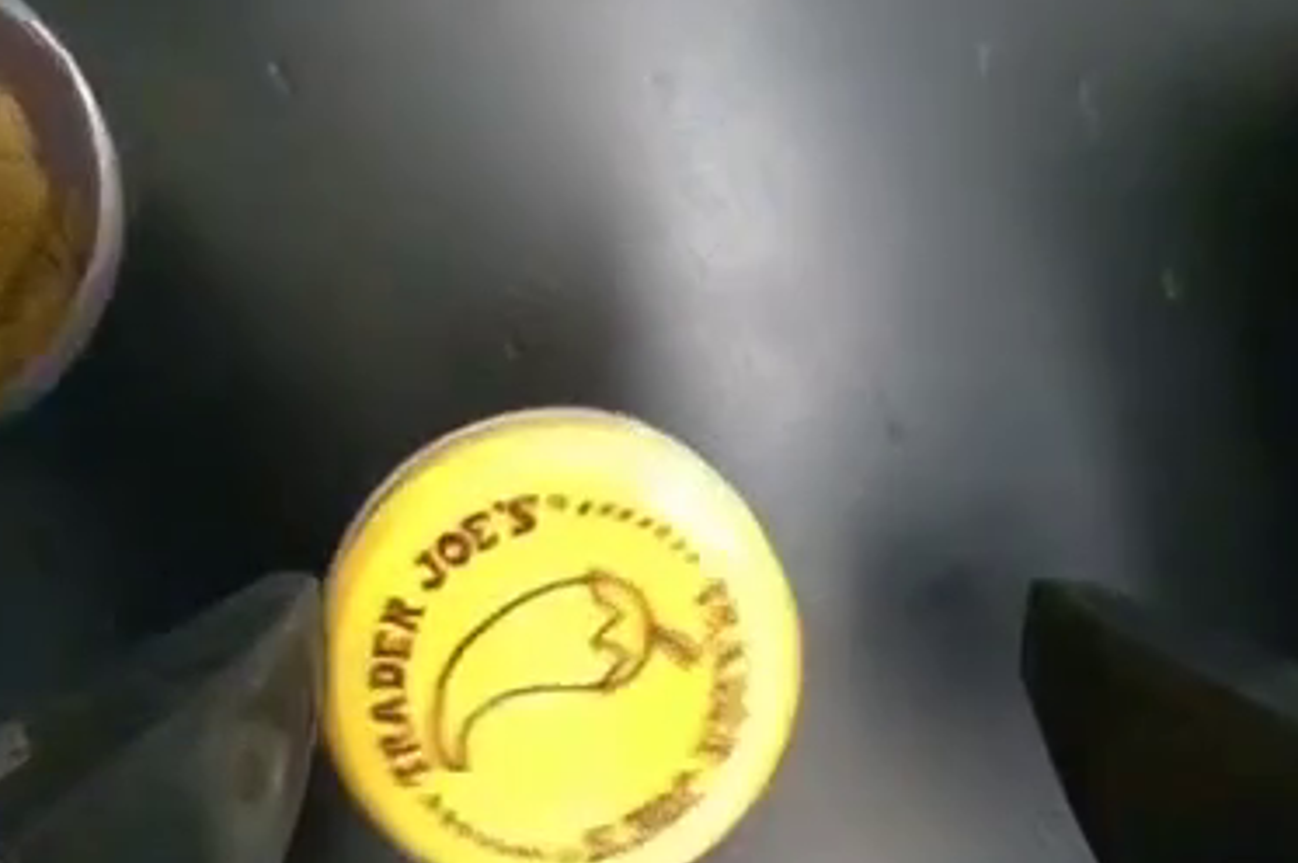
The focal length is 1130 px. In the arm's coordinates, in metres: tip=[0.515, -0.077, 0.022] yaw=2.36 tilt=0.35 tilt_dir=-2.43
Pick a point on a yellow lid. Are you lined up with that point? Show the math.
Yellow lid: at (565, 621)
Spot straight below the gripper: (687, 627)
Gap right in the image ≈ -0.011 m
Gap up in the image ≈ 0.001 m
Image right, in the arm's axes = (cos(yaw), sin(yaw)) = (cos(2.36), sin(2.36)) = (-0.710, 0.704)
Image up, in the arm's axes = (-sin(yaw), cos(yaw)) = (-0.704, -0.710)
Move = gap right * image right + gap up * image up = -0.011 * (-0.710, 0.704) + 0.001 * (-0.704, -0.710) = (0.007, -0.008) m
New position = tip + move = (0.515, -0.077) + (0.007, -0.008) = (0.522, -0.085) m
Length of the move = sqrt(0.007^2 + (-0.008)^2) = 0.011 m
Lined up (within 0.02 m)? 0.011 < 0.02, so yes
